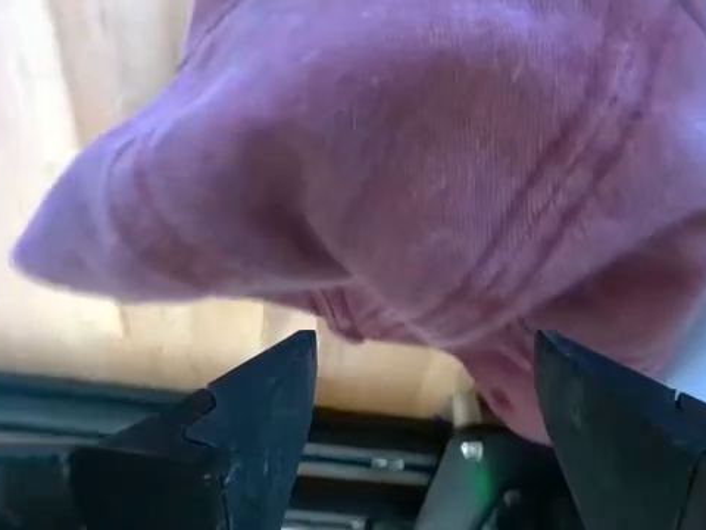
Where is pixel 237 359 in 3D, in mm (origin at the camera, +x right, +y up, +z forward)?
(-46, -38, 195)

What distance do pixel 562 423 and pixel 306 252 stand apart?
2.55 inches

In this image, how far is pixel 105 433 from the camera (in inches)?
7.65

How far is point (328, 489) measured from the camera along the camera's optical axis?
0.20 meters

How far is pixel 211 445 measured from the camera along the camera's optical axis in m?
0.06

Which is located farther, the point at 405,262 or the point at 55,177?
the point at 55,177

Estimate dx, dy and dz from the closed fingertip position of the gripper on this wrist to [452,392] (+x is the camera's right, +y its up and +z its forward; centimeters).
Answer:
(2.5, -3.4, 9.0)

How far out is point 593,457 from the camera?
0.08 m

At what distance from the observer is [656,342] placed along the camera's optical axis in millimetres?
120

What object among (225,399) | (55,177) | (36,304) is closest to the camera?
(225,399)

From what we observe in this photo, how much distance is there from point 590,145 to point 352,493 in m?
0.17

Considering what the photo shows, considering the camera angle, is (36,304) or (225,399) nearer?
(225,399)

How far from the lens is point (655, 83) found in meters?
0.09

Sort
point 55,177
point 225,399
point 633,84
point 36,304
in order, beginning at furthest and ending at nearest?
point 36,304 → point 55,177 → point 633,84 → point 225,399

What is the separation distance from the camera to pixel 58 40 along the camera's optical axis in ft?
0.44

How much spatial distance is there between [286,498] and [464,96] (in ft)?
0.27

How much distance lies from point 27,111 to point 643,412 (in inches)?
6.76

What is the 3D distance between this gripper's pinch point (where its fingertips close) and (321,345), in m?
0.09

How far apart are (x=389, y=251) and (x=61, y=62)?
0.11m

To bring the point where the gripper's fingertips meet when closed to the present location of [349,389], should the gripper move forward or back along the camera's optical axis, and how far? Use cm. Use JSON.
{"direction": "forward", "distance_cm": 9.3}

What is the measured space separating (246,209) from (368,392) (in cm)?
12.3

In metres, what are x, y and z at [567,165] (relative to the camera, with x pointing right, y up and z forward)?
(0.044, 0.021, 0.095)

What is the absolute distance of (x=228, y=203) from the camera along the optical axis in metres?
0.10

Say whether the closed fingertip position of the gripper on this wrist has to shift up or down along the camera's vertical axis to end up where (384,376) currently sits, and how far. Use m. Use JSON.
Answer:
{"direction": "down", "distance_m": 0.026}

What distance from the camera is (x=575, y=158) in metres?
0.10

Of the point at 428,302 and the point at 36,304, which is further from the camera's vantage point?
the point at 36,304

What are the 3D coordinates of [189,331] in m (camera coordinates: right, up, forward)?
(-0.063, -0.026, 0.188)
